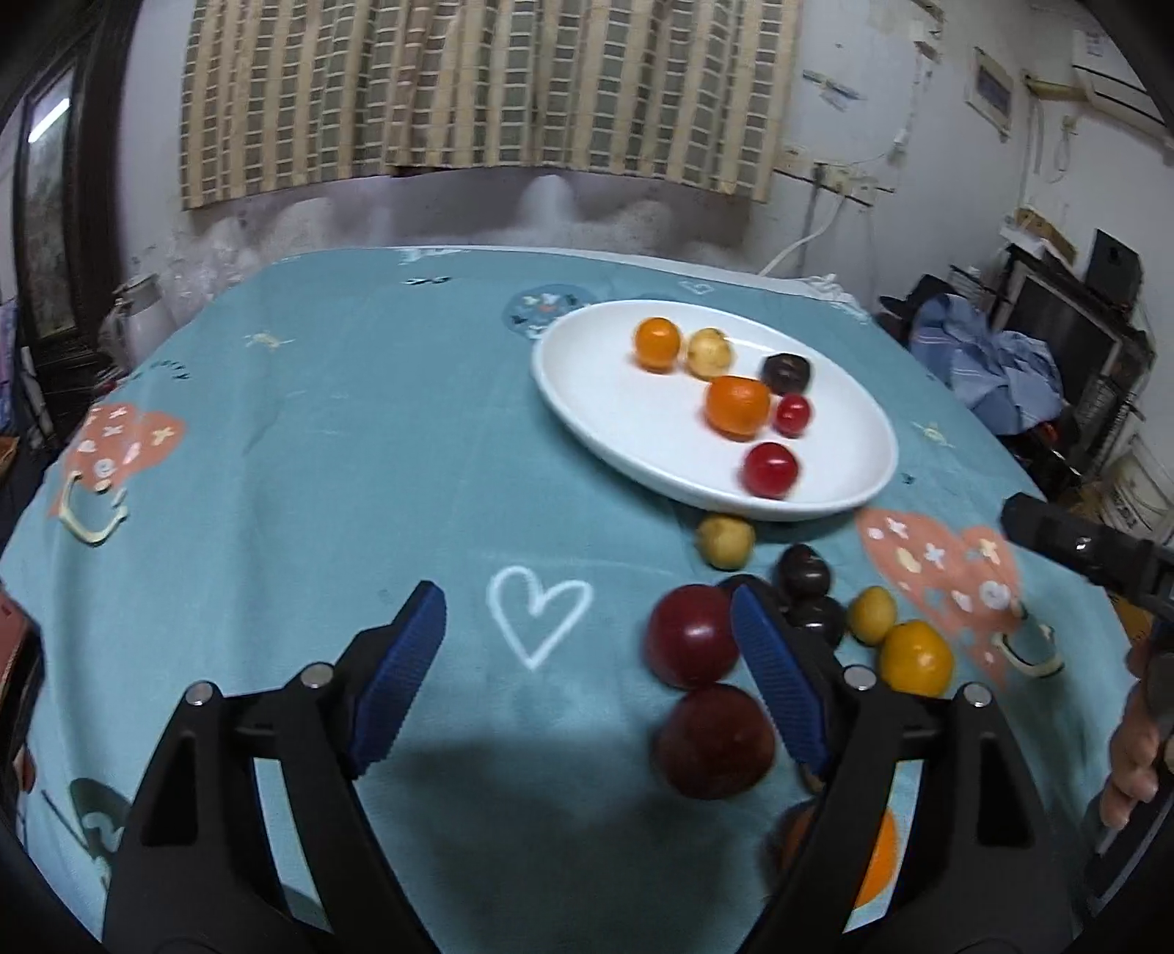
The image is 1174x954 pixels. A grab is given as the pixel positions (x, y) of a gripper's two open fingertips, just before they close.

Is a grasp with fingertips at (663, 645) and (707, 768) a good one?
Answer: No

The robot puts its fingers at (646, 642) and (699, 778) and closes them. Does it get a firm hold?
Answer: No

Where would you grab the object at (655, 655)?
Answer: [[613, 775], [741, 667]]

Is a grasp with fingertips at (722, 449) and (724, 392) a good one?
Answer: Yes

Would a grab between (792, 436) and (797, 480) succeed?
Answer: No

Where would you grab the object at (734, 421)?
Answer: [[677, 405], [787, 437]]

